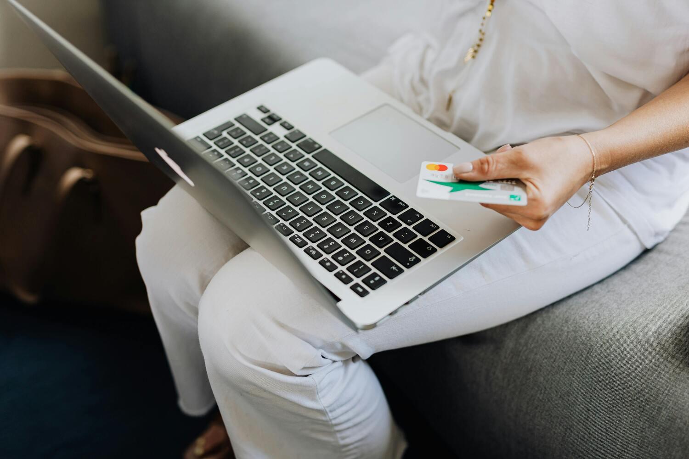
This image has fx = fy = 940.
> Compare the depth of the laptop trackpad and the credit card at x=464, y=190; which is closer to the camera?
The credit card.
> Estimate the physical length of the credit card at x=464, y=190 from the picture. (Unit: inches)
Around 3.3in.
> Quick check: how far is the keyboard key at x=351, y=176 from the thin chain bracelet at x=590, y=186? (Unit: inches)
Around 7.9in.
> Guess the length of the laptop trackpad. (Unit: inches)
Around 4.4in.
